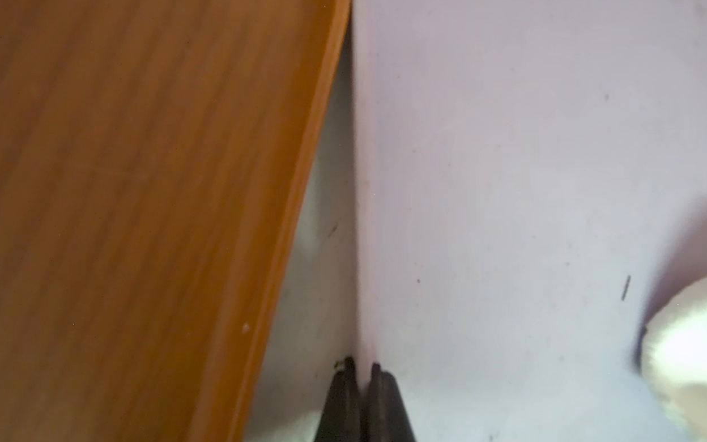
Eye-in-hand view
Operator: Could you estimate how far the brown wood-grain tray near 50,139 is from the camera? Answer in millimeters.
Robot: 73
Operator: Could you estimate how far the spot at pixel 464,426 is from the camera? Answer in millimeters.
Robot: 115
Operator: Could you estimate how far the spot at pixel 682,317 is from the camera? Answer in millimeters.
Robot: 117
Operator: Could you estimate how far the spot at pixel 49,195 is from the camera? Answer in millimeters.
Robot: 75
